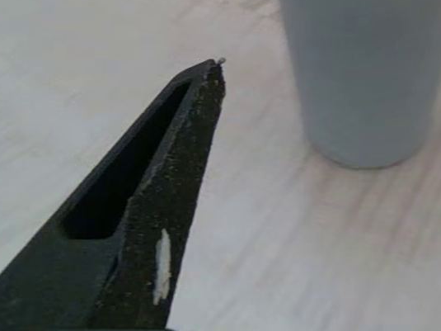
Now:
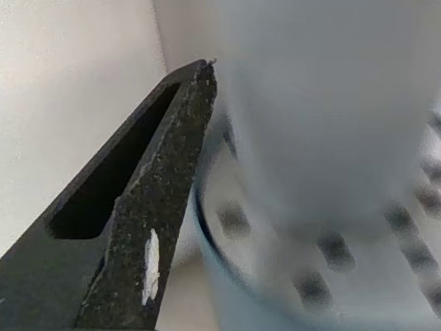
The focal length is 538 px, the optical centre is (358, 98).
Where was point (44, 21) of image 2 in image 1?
out of view
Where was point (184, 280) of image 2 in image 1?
out of view
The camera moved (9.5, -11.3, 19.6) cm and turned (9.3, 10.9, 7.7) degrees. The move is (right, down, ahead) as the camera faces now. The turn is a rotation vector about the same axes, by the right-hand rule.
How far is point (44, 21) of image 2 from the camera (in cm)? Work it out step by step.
In image 1: out of view, so can't triangulate
Depth by eye ≈ 13.2 cm
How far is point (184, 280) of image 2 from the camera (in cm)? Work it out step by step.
In image 1: out of view, so can't triangulate
Depth by eye ≈ 21.0 cm
